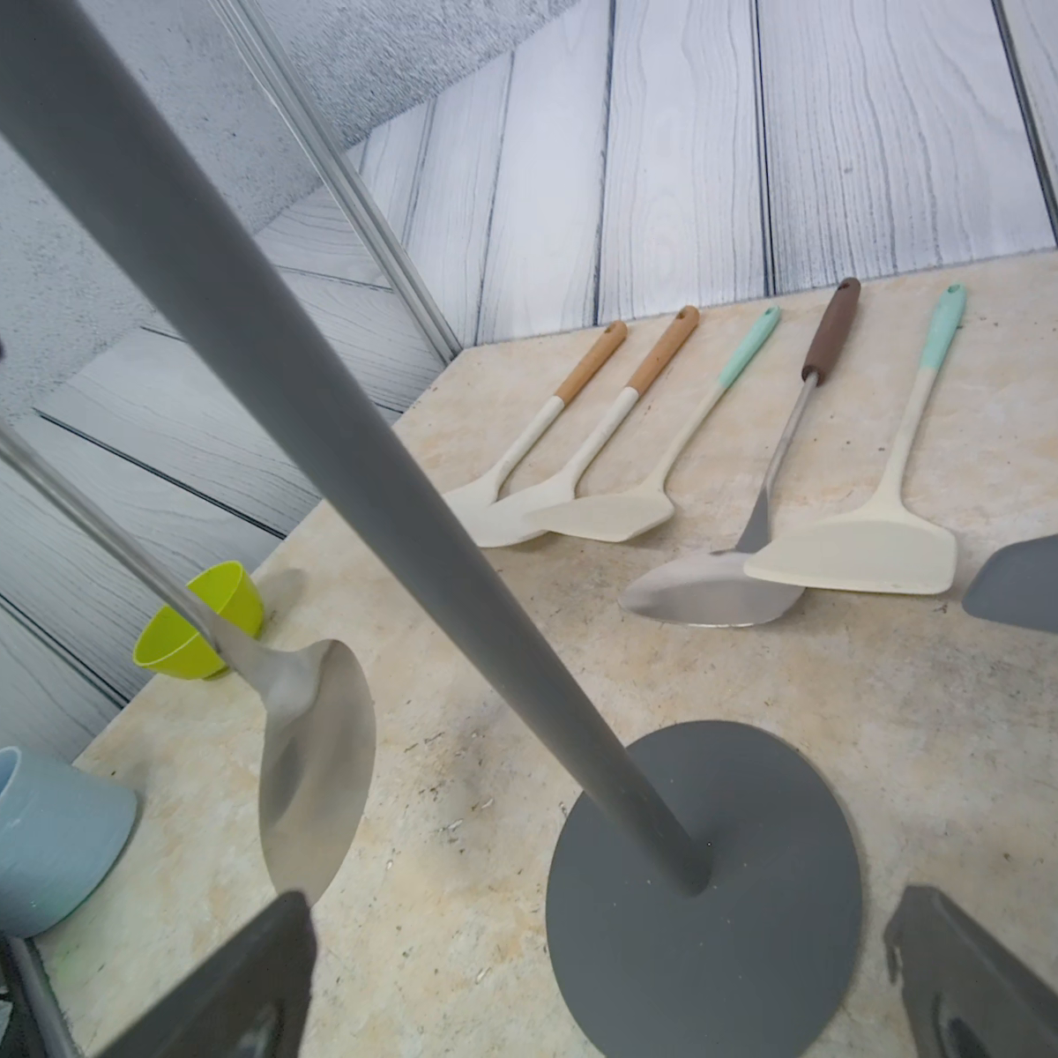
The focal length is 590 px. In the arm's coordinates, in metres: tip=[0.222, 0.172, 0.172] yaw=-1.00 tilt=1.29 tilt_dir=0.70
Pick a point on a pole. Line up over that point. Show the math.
Pole: at (31, 60)
Where the gripper would land: below the image
Error right in the image ≈ -0.033 m
Error up in the image ≈ 0.067 m
Image right, in the arm's axes = (cos(yaw), sin(yaw)) = (cos(-1.00), sin(-1.00)) = (0.540, -0.841)
Image up, in the arm's axes = (-sin(yaw), cos(yaw)) = (0.841, 0.540)
Move = error right × image right + error up × image up = -0.033 × (0.540, -0.841) + 0.067 × (0.841, 0.540) = (0.039, 0.064) m
New position = tip + move = (0.222, 0.172) + (0.039, 0.064) = (0.261, 0.236) m
Length of the move = √(0.039² + 0.064²) = 0.075 m
Lined up to begin with (within 0.02 m)? 0.075 ≥ 0.02, so no
